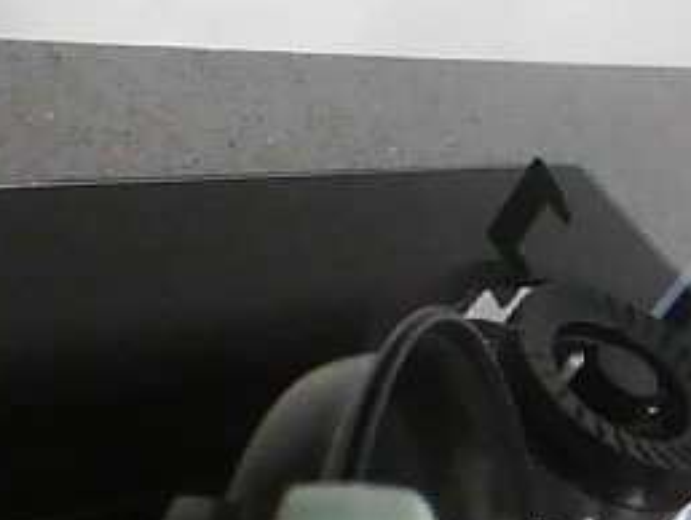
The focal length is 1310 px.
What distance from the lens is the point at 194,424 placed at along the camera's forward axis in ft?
1.59

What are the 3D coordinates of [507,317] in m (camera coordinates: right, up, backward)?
(0.072, -0.025, -0.578)

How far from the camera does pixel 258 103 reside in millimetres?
686

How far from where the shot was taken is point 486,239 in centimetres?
67.7

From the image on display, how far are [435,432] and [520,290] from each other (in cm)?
39.7

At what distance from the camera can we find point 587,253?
0.71 metres

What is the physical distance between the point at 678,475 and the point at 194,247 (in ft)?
0.74

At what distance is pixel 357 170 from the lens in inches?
26.66

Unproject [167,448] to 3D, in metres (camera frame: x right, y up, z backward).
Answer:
(-0.064, -0.068, -0.468)

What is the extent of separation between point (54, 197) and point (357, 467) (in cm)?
41.5

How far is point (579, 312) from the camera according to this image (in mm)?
594

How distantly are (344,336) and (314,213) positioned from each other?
0.280 ft

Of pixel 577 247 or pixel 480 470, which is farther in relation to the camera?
pixel 577 247

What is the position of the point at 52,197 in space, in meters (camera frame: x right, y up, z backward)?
(-0.123, 0.026, -0.555)

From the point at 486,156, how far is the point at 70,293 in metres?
0.31

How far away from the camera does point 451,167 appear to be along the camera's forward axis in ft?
2.36

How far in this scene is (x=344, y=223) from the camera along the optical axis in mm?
634

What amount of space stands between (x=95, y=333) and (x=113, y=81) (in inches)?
7.19

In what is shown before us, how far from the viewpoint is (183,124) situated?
0.64 metres
